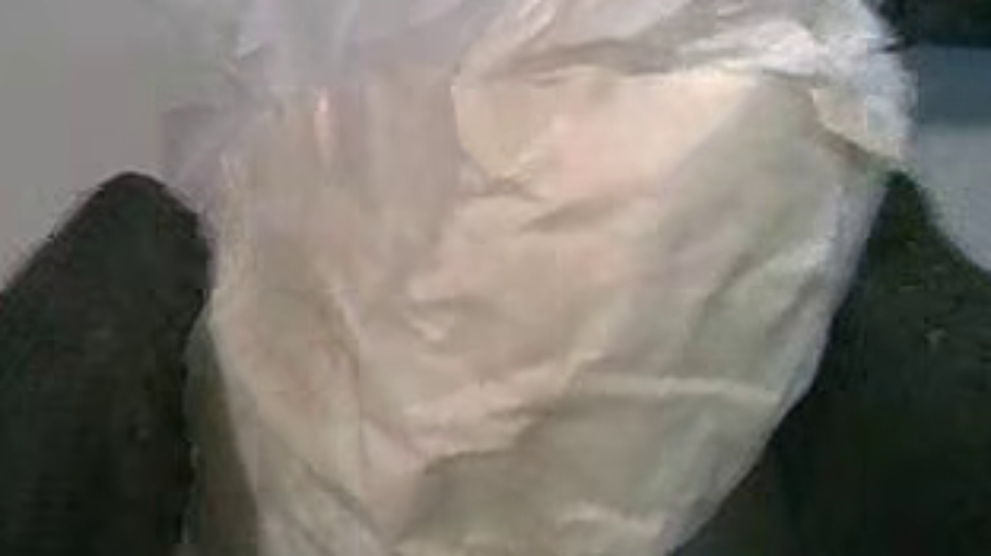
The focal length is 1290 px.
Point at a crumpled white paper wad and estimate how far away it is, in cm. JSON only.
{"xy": [525, 173], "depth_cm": 7.6}
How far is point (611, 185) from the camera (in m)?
0.073
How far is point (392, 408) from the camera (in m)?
0.074
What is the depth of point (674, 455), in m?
0.073
